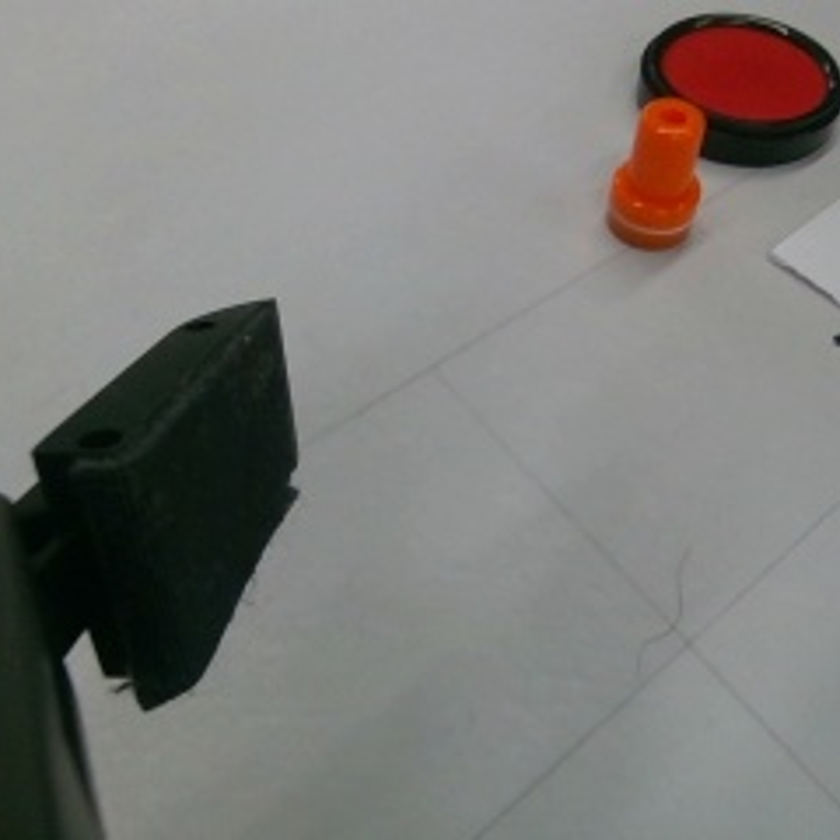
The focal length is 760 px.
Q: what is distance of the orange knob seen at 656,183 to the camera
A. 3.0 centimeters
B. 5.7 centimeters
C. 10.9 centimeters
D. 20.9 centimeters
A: D
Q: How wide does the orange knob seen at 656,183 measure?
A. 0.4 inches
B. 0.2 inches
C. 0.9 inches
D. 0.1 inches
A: C
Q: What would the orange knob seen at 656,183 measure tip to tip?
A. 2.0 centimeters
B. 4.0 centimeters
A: B
